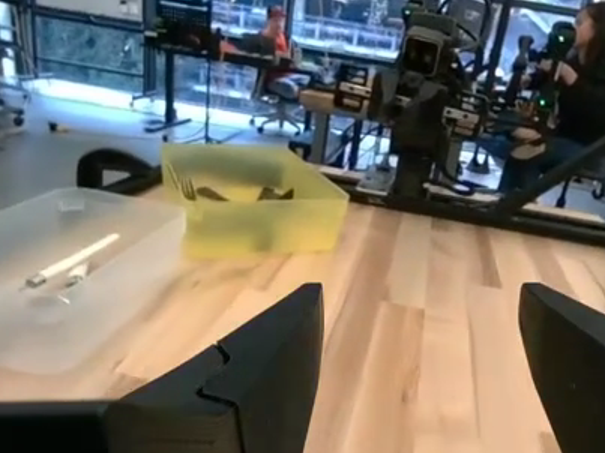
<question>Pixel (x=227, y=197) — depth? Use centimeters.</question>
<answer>~71.4 cm</answer>
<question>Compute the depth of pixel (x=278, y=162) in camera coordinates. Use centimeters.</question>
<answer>~77.2 cm</answer>
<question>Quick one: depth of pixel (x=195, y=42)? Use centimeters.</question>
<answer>~396.5 cm</answer>
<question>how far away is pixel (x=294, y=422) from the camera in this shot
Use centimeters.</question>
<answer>~8.5 cm</answer>
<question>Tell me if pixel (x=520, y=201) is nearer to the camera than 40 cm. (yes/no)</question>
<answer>No</answer>
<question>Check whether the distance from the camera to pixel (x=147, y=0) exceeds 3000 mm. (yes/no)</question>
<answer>Yes</answer>
